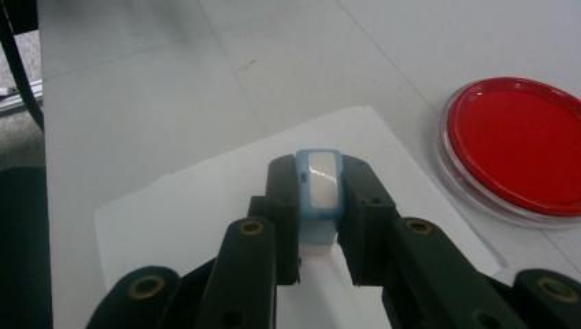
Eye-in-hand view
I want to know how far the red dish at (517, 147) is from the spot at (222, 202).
around 14.0 cm
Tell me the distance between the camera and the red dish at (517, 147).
around 13.8 cm
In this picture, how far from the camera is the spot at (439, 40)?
around 19.4 cm
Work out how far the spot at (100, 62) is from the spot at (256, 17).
around 10.5 cm
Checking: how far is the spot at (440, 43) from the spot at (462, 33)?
around 2.0 cm
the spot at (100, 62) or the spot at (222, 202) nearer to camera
the spot at (222, 202)
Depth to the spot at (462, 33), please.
around 19.7 cm
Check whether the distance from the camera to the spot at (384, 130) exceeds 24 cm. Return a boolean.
false
